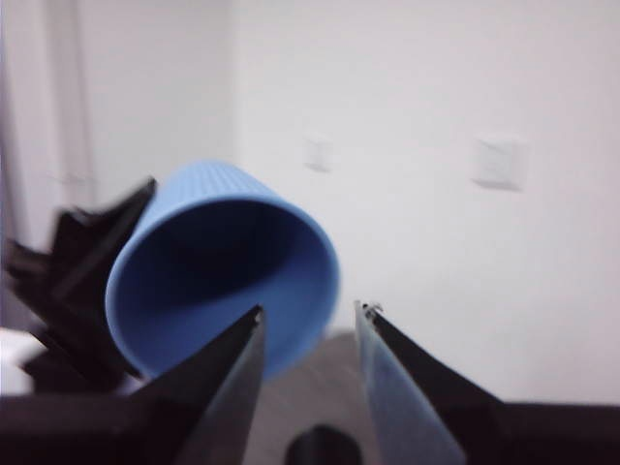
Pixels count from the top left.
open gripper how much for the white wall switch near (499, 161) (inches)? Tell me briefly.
About 4 inches across.
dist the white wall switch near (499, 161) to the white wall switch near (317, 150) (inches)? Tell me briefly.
Approximately 18 inches.
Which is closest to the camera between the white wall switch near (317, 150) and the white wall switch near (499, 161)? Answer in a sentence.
I'd say the white wall switch near (499, 161).
